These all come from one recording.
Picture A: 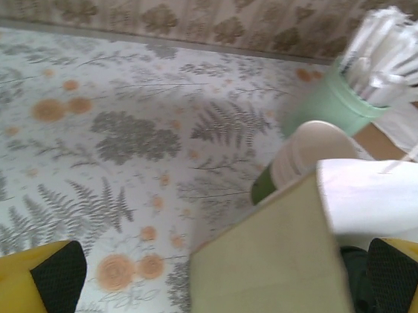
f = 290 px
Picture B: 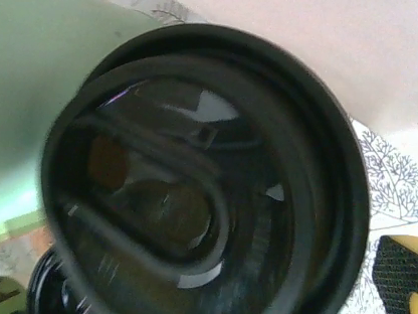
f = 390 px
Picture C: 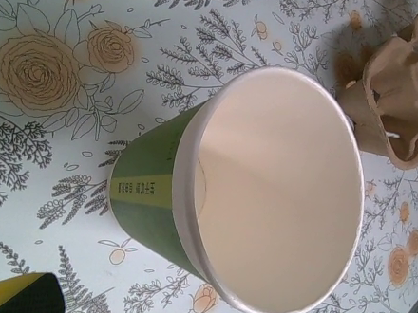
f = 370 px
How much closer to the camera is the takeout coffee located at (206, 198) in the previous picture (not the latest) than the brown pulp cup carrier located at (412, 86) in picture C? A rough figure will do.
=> 255 mm
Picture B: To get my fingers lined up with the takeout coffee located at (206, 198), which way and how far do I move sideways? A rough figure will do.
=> Right by 5 mm
